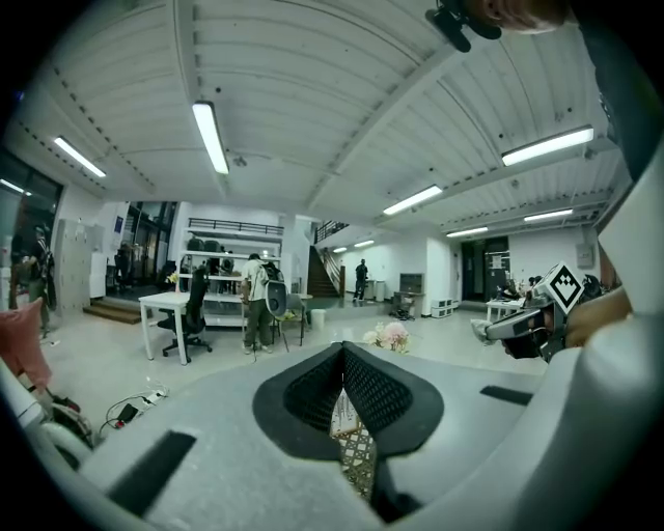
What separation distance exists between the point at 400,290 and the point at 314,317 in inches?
119.03

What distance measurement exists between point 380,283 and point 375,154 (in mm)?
4107

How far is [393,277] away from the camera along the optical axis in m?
5.083

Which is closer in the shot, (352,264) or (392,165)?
(392,165)

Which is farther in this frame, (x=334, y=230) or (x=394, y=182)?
(x=334, y=230)

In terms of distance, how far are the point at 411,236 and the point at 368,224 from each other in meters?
1.464

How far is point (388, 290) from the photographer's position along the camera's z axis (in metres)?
5.217

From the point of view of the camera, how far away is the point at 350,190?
9.846ft

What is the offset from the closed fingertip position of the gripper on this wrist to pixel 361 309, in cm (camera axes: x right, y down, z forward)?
(63.2, 111.3, 403.7)

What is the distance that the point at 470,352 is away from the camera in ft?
6.038

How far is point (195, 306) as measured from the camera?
1.530 meters

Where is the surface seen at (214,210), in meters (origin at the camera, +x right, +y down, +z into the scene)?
(-6.033, -2.772, 6.276)

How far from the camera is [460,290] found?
16.904 ft

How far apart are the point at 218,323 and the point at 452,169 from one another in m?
4.924

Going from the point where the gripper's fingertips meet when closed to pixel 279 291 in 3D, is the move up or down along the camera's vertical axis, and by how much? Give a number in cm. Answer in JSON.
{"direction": "down", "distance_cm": 27.8}

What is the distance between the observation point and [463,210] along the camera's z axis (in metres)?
3.227

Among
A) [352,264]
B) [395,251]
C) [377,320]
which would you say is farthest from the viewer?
[352,264]

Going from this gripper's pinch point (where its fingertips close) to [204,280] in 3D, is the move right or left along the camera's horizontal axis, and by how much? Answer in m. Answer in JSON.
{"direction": "left", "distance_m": 1.770}

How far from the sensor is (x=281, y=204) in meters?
3.405

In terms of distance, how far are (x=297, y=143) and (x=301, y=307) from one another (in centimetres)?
251.8

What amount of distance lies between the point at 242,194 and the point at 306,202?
59.36 inches

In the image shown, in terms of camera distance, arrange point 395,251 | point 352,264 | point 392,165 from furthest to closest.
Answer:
point 352,264, point 395,251, point 392,165

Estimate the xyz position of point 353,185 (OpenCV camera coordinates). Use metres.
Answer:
(0.292, -1.557, 2.791)

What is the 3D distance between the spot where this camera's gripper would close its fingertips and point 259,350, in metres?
2.462

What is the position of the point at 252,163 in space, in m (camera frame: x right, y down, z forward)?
(-1.369, -1.664, 2.078)

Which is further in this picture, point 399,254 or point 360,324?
point 399,254

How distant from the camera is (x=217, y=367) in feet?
4.462
